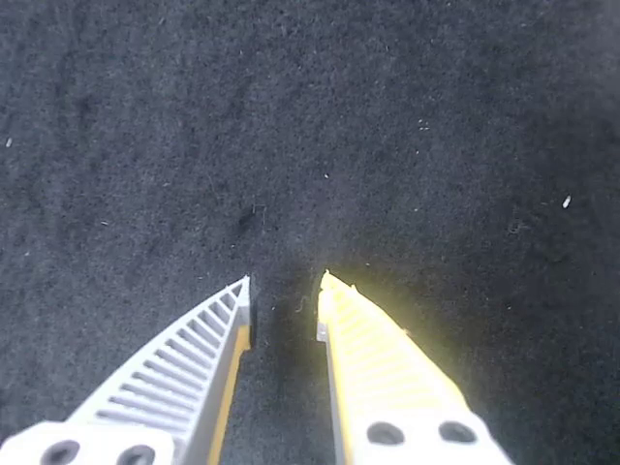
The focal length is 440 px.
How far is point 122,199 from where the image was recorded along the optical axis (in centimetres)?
14.1

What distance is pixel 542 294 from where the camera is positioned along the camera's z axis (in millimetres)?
138

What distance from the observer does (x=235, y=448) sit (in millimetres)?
137

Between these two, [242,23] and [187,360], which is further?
[242,23]

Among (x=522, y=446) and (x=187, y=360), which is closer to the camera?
(x=187, y=360)

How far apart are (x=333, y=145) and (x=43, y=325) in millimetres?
108

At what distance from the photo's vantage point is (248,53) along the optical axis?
0.14 metres

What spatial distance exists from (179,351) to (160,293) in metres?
0.05

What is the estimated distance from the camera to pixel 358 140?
140mm

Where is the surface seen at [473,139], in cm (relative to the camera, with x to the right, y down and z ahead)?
(5.5, -2.7, 13.9)

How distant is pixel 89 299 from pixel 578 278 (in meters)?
0.15

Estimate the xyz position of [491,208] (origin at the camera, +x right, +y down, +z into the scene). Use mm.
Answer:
(60, -6, 139)

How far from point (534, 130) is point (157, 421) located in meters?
0.13

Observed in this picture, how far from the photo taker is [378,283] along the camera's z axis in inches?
5.45

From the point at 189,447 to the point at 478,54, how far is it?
13.5cm

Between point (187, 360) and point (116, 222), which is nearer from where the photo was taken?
point (187, 360)

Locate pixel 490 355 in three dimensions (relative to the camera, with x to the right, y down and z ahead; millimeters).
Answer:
(60, 40, 138)

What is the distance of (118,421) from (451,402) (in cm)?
5.8

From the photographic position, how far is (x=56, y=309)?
141 mm

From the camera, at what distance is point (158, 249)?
0.14 m

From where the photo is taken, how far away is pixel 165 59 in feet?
0.47
